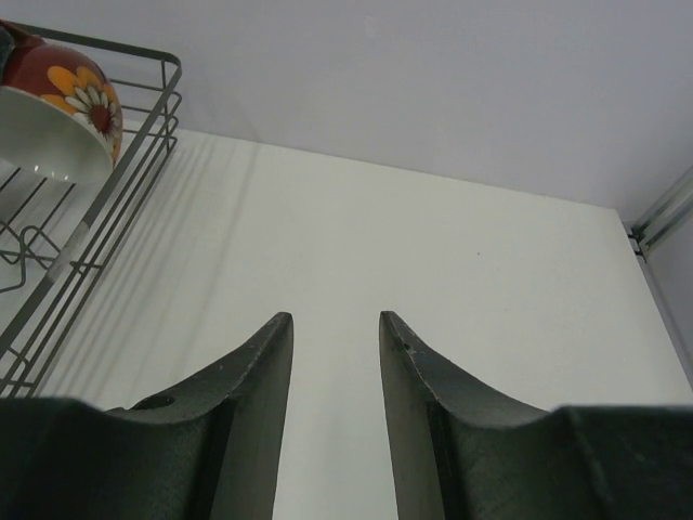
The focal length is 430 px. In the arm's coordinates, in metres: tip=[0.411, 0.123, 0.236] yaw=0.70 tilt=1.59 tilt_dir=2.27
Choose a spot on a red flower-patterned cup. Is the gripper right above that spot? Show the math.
Red flower-patterned cup: pixel (61, 114)
Where the gripper would land: (300, 481)
Offset right in the picture ≈ -0.203 m
Offset up in the picture ≈ 0.212 m
Picture right, in the arm's axes = (cos(yaw), sin(yaw)) = (cos(0.70), sin(0.70)) = (0.765, 0.644)
Picture up, in the arm's axes = (-sin(yaw), cos(yaw)) = (-0.644, 0.765)
Move = offset right × picture right + offset up × picture up = -0.203 × (0.765, 0.644) + 0.212 × (-0.644, 0.765) = (-0.292, 0.031) m
Goal = tip + move = (0.411, 0.123) + (-0.292, 0.031) = (0.119, 0.154) m
Distance to move = √((-0.292)² + 0.031²) = 0.294 m
Lined up (within 0.02 m)? 0.294 ≥ 0.02, so no
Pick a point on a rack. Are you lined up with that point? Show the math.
Rack: pixel (54, 226)
Where the gripper would land: (300, 481)
Offset right in the picture ≈ -0.259 m
Offset up in the picture ≈ 0.221 m
Picture right, in the arm's axes = (cos(yaw), sin(yaw)) = (cos(0.70), sin(0.70)) = (0.765, 0.644)
Picture up, in the arm's axes = (-sin(yaw), cos(yaw)) = (-0.644, 0.765)
Move = offset right × picture right + offset up × picture up = -0.259 × (0.765, 0.644) + 0.221 × (-0.644, 0.765) = (-0.340, 0.002) m
Goal = tip + move = (0.411, 0.123) + (-0.340, 0.002) = (0.071, 0.125) m
Distance to move = √((-0.340)² + 0.002²) = 0.340 m
Lined up (within 0.02 m)? 0.340 ≥ 0.02, so no
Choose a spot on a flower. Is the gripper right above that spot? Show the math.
Flower: pixel (90, 100)
Where the gripper would land: (300, 481)
Offset right in the picture ≈ -0.190 m
Offset up in the picture ≈ 0.233 m
Picture right, in the arm's axes = (cos(yaw), sin(yaw)) = (cos(0.70), sin(0.70)) = (0.765, 0.644)
Picture up, in the arm's axes = (-sin(yaw), cos(yaw)) = (-0.644, 0.765)
Move = offset right × picture right + offset up × picture up = -0.190 × (0.765, 0.644) + 0.233 × (-0.644, 0.765) = (-0.295, 0.056) m
Goal = tip + move = (0.411, 0.123) + (-0.295, 0.056) = (0.116, 0.179) m
Distance to move = √((-0.295)² + 0.056²) = 0.300 m
Lined up (within 0.02 m)? 0.300 ≥ 0.02, so no
